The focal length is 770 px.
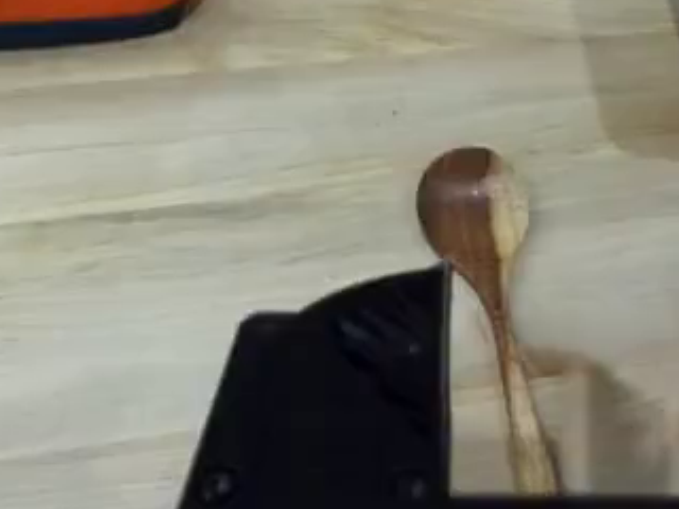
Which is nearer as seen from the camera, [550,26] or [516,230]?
[516,230]

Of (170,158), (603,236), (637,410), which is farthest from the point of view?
(170,158)

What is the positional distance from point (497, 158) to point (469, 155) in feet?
0.059

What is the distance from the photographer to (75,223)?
0.497 metres

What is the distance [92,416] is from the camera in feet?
1.515

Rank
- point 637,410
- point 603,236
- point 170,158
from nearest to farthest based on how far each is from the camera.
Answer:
1. point 637,410
2. point 603,236
3. point 170,158

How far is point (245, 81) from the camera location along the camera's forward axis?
1.704ft

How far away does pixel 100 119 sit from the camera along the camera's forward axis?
0.516 meters

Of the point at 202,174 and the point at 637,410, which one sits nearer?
the point at 637,410

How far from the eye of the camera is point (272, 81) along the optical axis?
518 mm

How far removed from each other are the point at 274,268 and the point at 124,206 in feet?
0.331

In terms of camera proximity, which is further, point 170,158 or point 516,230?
point 170,158

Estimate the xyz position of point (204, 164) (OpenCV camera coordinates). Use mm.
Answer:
(-83, -57, 503)

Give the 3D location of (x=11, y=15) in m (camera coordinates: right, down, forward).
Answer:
(-0.199, -0.147, 0.504)

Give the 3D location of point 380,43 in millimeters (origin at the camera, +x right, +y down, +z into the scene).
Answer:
(29, -144, 522)

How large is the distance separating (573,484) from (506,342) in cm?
8.9

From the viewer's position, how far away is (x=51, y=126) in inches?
20.37

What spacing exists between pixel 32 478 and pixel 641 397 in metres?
0.345

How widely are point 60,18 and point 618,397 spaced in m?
0.415

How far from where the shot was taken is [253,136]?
0.507 metres

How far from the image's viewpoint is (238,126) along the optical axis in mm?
510

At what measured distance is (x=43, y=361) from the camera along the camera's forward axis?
473 mm

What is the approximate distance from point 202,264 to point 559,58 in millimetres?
272
